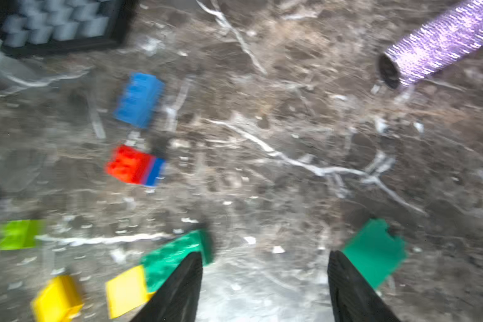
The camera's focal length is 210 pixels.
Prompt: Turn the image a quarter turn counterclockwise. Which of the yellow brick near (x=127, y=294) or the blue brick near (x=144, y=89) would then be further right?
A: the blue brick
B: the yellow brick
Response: B

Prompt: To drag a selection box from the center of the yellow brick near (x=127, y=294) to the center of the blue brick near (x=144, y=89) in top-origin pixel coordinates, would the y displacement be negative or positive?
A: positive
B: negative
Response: B

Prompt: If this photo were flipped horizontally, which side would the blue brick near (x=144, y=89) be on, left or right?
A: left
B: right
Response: B

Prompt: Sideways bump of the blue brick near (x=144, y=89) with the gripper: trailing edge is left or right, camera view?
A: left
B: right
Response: B

